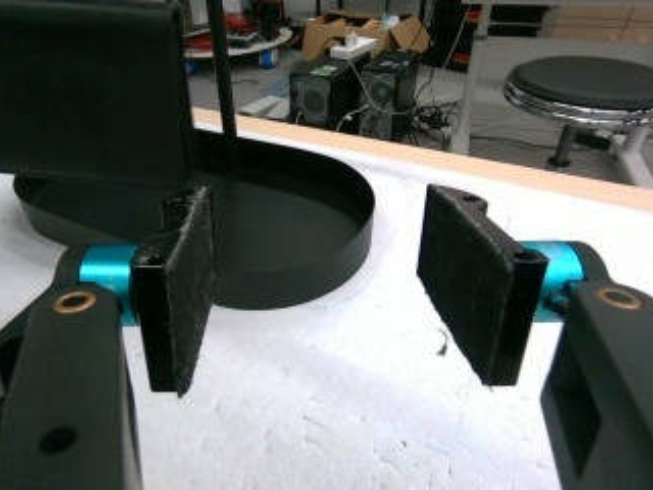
the case at column 25, row 86 depth:
20.5 centimeters.
the tray at column 300, row 239 depth from viewpoint:
31.3 centimeters.
point column 209, row 464 behind point column 498, row 331 (depth):
10.1 centimeters.
farther from viewpoint point column 305, row 290 vs point column 292, row 119:
Point column 292, row 119.
point column 58, row 31 observed depth:
19.1 centimeters.
depth to point column 539, row 223:
33.5 centimeters.
